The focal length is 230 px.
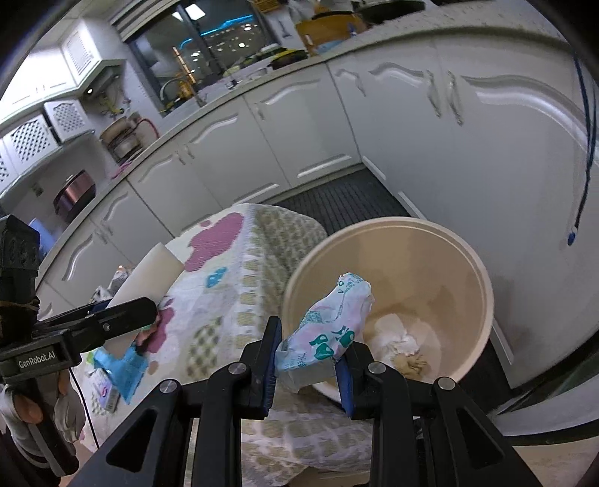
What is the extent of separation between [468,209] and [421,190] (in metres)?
0.25

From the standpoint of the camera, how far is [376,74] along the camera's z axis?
1.611ft

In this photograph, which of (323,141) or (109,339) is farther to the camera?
(323,141)

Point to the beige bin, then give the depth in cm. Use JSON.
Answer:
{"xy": [389, 296], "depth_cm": 44.0}

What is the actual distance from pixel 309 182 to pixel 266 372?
139.5cm

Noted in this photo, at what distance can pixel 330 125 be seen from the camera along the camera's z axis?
110.7cm

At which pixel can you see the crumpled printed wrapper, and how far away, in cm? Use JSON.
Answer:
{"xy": [330, 330], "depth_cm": 9.1}

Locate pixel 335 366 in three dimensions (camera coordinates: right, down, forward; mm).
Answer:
(14, 42, 89)

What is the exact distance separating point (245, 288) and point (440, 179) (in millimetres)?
547

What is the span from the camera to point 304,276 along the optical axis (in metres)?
0.34

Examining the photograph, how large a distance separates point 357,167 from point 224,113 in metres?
0.84

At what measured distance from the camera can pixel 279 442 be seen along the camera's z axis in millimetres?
152

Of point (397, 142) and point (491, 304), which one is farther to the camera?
point (397, 142)

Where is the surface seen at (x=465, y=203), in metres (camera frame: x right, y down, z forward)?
(0.376, -0.143, 0.416)

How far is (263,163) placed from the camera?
1235 mm

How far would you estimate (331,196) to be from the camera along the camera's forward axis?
1.24m

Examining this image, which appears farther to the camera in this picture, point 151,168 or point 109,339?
point 151,168

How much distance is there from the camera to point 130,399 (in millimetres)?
207

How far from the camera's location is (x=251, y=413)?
65 mm
